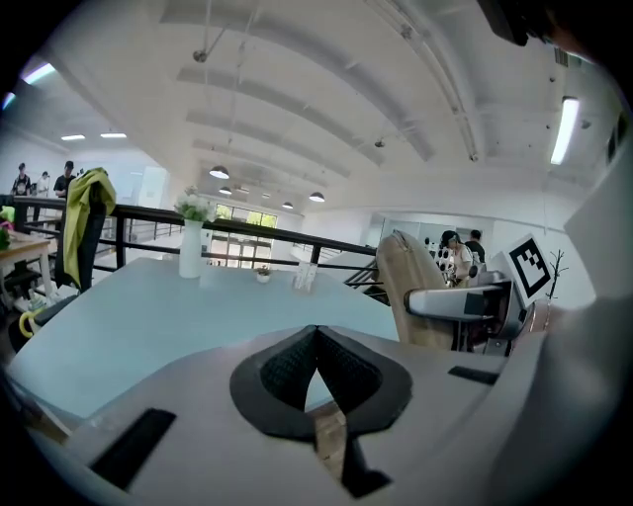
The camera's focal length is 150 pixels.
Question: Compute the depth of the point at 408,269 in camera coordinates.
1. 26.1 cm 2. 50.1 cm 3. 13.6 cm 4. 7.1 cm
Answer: 3

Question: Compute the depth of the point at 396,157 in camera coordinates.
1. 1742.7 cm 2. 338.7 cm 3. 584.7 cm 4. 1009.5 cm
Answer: 2

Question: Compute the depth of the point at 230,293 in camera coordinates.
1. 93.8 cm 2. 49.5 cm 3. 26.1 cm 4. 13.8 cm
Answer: 2

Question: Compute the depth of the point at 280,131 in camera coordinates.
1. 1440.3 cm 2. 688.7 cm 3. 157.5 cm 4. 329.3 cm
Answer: 4

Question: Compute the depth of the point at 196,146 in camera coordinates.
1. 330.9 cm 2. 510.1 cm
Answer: 1

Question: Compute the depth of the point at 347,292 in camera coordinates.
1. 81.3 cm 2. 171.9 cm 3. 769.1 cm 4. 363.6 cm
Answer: 1

